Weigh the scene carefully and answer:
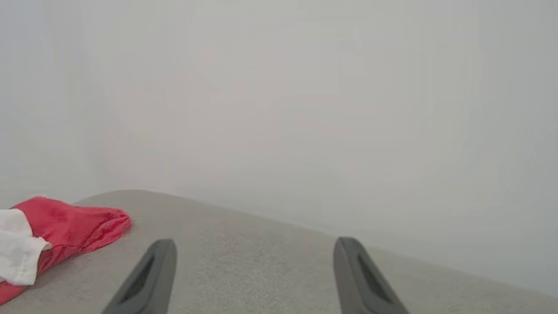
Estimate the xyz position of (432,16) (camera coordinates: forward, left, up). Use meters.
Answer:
(0.457, -0.169, 0.156)

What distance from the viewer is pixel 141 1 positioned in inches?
25.84

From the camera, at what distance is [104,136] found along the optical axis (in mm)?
853

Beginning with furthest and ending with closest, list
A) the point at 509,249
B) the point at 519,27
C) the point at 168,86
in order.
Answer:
1. the point at 168,86
2. the point at 509,249
3. the point at 519,27

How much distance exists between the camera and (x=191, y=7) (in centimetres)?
60.9

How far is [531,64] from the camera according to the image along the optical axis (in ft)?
1.404

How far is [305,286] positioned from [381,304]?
30.0 cm

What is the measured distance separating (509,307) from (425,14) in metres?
0.315

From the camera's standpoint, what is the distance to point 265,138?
623 mm

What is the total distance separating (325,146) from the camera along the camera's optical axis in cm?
57.5

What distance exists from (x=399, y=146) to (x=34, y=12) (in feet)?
2.836

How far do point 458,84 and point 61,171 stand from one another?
3.075 feet

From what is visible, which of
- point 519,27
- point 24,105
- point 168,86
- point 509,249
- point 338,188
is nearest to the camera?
point 519,27

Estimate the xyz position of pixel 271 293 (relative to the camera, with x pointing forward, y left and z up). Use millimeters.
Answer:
(355, 8, -128)

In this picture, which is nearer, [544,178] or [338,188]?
[544,178]

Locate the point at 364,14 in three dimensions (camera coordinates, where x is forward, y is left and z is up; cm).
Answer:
(49.0, -10.2, 17.1)

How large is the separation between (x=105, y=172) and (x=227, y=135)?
0.419 metres

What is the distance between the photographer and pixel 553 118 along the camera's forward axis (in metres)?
0.435

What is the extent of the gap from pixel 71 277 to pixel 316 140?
1.207 feet

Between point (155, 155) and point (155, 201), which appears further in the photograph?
point (155, 155)

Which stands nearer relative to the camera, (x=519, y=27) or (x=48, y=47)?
(x=519, y=27)

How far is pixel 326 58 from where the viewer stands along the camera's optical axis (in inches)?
20.87

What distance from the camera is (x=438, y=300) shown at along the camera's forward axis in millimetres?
350
